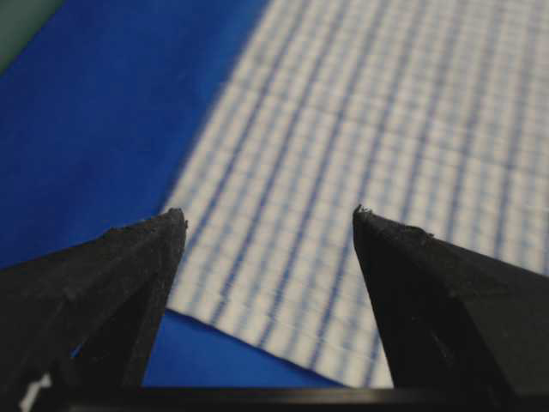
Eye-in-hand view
Q: quick q: point (163, 140) under 7 inches from the cam?
a. Yes b. No
A: b. No
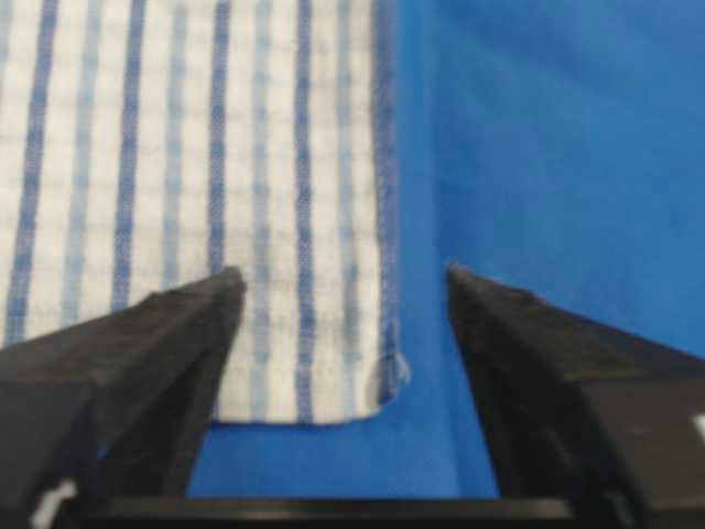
Q: quick q: point (552, 99) under 7 inches from the cam?
a. Yes b. No
A: b. No
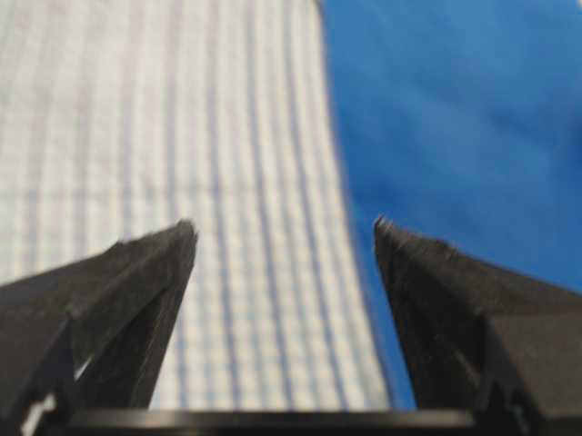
Q: quick q: point (499, 68) under 7 inches from the cam?
a. Yes b. No
A: b. No
